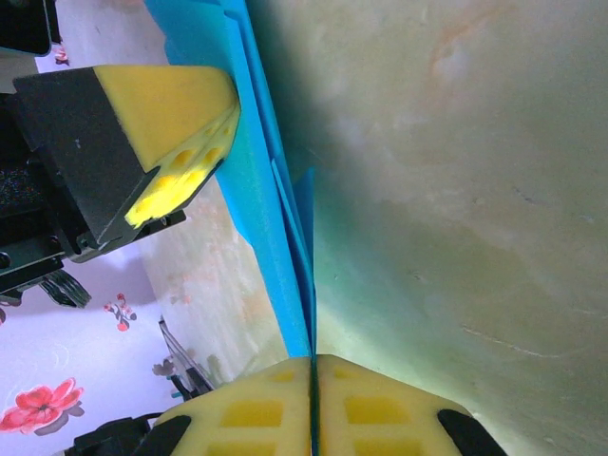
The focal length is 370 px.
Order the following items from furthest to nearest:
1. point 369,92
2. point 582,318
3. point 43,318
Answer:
point 43,318 > point 369,92 > point 582,318

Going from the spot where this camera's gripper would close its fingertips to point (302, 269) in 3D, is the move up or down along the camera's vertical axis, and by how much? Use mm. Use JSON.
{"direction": "up", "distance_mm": 26}

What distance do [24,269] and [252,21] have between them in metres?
0.117

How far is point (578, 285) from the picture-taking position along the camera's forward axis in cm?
6.0

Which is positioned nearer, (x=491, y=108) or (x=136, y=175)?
(x=491, y=108)

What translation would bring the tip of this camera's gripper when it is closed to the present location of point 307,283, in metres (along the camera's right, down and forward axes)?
(-0.002, -0.022, 0.003)

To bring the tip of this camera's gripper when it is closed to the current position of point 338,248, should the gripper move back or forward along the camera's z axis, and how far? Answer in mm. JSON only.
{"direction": "forward", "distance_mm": 22}

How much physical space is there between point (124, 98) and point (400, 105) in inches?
3.07

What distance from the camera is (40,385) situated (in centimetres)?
60.7

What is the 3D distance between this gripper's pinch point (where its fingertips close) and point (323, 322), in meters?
0.047

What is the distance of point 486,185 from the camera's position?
0.223 ft

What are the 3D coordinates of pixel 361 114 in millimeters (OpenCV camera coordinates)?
(13, -27, 88)

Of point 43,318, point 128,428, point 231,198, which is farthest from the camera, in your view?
point 43,318

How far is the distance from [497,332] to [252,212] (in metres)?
0.104

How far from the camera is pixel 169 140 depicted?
4.39 inches

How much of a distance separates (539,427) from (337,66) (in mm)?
91

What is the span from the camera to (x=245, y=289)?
205mm

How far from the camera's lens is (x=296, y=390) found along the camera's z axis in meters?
0.072

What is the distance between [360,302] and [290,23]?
0.083 meters

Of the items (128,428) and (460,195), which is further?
(128,428)

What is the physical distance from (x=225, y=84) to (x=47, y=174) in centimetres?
7.3

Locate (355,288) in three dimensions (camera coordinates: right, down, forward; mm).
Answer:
(15, 18, 114)

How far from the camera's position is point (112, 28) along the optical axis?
0.262 metres

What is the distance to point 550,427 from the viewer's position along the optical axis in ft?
0.241

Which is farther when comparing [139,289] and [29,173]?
[139,289]

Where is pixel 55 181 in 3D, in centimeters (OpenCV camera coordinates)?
(-9.1, -1.7, 13.3)

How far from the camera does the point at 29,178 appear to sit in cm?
12.9
